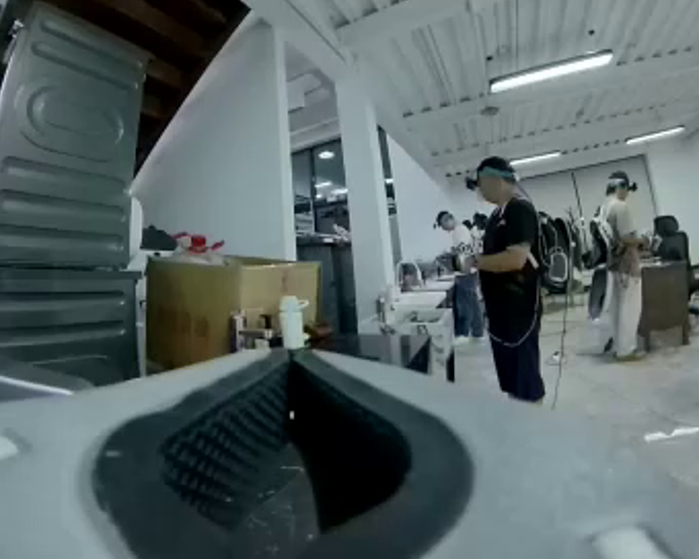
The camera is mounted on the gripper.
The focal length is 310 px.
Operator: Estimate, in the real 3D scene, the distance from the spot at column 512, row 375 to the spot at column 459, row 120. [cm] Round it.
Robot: The real-world distance between the spot at column 512, row 375 and the spot at column 459, row 120 is approximately 339 centimeters.
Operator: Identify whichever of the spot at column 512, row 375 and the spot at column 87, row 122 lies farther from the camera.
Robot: In terms of distance to the camera, between the spot at column 512, row 375 and the spot at column 87, row 122 the larger belongs to the spot at column 512, row 375.
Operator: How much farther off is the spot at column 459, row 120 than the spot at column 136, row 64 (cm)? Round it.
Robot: Relative to the camera, the spot at column 459, row 120 is deeper than the spot at column 136, row 64 by 299 centimeters.
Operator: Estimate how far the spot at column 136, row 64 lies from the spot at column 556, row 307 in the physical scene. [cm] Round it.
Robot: A string stretched from the spot at column 556, row 307 to the spot at column 136, row 64 would measure 646 centimeters.
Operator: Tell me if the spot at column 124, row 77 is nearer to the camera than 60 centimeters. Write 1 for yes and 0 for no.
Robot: 0
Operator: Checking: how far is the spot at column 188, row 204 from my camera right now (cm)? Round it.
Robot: The spot at column 188, row 204 appears at a camera distance of 199 centimeters.
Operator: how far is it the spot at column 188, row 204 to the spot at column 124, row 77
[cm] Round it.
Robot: The vector from the spot at column 188, row 204 to the spot at column 124, row 77 has a length of 129 centimeters.
